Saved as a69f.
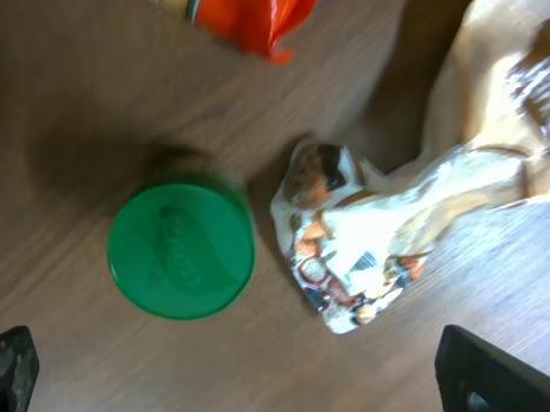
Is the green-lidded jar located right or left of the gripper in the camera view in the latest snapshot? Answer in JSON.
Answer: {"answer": "left"}
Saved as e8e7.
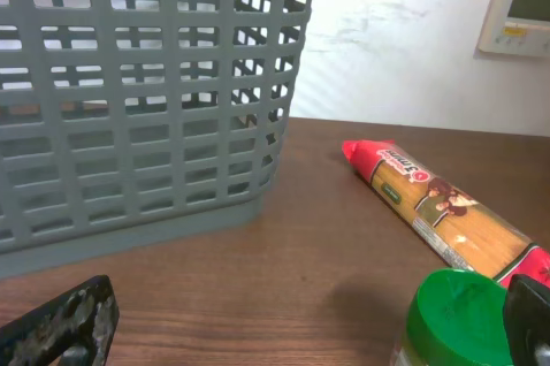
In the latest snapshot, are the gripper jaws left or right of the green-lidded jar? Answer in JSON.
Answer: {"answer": "left"}
